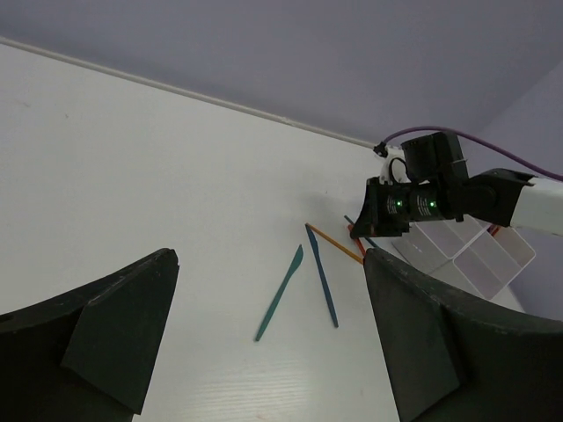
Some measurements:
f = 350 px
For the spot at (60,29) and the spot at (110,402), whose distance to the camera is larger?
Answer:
spot at (60,29)
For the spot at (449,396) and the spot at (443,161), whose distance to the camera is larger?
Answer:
spot at (443,161)
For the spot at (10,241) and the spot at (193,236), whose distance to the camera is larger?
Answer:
spot at (193,236)
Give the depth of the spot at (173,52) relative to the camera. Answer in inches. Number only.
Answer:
26.3
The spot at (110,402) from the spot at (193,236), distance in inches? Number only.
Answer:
16.0
